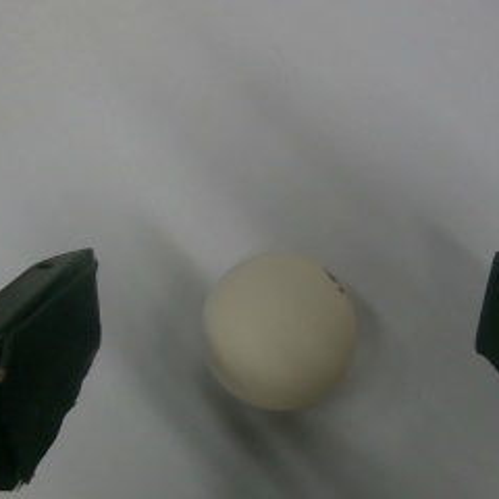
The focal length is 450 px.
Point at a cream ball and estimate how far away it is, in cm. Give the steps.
Location: (281, 331)
Edges: (279, 252), (279, 410)
Span in pixels = 410 − 252 = 158 px
Real span ≈ 3.9 cm
Depth = focal length × real span ÷ span in pixels = 450 × 3.9 ÷ 158 = 11.1 cm
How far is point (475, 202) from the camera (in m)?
0.148
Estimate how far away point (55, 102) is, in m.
0.157
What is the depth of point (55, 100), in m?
0.157
